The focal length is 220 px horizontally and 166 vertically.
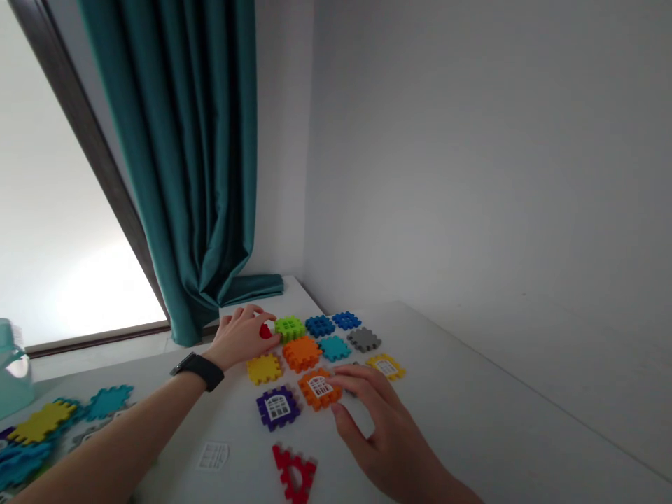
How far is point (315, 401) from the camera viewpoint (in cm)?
31.8

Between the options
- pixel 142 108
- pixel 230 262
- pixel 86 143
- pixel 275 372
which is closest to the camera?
pixel 275 372

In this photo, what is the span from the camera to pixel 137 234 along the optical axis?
2.317 feet

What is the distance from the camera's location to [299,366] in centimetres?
37.8

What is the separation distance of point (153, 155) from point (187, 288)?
648 millimetres

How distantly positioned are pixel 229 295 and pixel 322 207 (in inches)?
28.20

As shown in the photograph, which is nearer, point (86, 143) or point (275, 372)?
point (275, 372)

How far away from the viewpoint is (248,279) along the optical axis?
1.069 m

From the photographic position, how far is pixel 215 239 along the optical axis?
2.301 feet

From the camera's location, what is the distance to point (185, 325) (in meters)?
0.904

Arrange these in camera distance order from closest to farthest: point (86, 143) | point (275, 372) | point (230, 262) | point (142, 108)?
point (275, 372)
point (142, 108)
point (86, 143)
point (230, 262)

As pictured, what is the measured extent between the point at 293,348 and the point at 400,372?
19.1 cm

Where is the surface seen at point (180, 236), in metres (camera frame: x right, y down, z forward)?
(-0.527, -0.070, 0.655)

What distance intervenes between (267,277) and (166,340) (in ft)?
2.694

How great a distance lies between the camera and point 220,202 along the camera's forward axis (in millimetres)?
634

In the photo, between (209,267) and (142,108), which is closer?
(142,108)

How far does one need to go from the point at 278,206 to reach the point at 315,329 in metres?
0.756

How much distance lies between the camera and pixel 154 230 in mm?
596

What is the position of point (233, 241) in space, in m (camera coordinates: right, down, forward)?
(-0.440, -0.063, 0.872)

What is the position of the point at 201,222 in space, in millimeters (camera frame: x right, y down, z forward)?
(-472, -138, 694)

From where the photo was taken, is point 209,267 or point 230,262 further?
point 230,262

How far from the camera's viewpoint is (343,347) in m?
0.434

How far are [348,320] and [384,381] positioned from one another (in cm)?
26.0
